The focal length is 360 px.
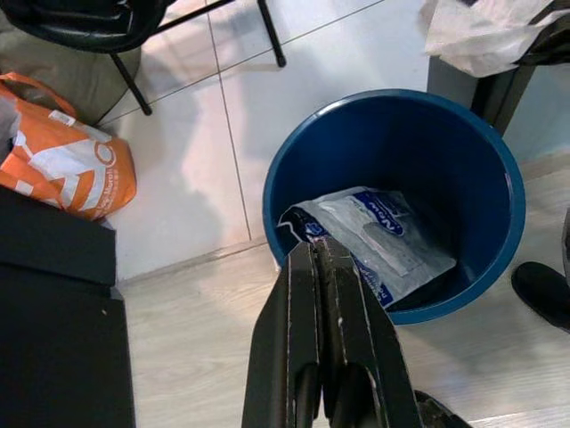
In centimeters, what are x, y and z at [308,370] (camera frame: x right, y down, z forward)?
(0.3, 2.7, 6.3)

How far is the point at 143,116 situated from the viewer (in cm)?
102.2

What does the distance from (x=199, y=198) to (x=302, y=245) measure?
811 millimetres

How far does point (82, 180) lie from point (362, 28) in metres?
0.75

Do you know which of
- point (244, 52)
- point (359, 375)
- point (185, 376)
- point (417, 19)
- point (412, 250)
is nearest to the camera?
point (359, 375)

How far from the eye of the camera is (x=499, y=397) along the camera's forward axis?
572mm

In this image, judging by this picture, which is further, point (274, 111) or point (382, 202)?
point (274, 111)

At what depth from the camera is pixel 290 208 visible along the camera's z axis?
494 millimetres

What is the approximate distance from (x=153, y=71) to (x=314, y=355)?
1.17 m

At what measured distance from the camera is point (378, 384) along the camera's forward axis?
0.06 meters

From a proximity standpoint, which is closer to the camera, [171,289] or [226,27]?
[171,289]

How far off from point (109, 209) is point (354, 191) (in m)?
0.65

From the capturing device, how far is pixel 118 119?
1.05 meters

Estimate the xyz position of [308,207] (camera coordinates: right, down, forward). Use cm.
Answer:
(2.6, -0.9, 50.3)

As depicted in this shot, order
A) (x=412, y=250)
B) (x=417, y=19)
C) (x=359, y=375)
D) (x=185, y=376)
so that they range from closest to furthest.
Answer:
(x=359, y=375) < (x=412, y=250) < (x=185, y=376) < (x=417, y=19)

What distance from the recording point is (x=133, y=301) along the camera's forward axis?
834 millimetres

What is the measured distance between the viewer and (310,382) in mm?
63

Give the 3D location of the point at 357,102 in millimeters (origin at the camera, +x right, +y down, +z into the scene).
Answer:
(90, -149, 484)

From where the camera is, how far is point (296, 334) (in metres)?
0.07

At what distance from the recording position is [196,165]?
909 mm

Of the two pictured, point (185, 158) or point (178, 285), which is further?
point (185, 158)

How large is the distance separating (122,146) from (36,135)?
249mm

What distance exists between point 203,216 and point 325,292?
0.80 meters
